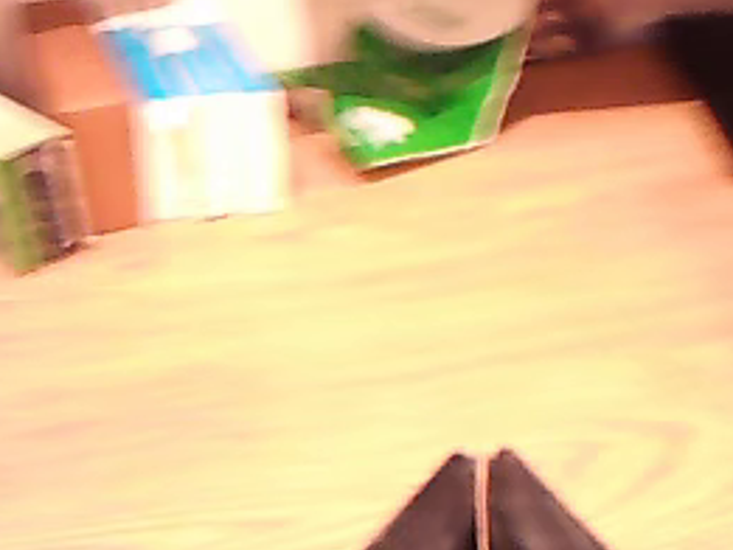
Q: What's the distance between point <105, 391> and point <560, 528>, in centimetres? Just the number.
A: 31.7
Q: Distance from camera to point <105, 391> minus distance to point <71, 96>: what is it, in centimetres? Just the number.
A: -8.4
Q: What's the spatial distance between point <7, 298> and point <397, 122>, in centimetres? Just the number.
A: 18.0
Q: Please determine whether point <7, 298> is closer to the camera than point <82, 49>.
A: yes
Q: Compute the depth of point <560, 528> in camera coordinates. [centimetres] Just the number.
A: 11.1
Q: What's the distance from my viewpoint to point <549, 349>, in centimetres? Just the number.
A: 40.6
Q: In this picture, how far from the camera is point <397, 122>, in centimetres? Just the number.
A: 54.9
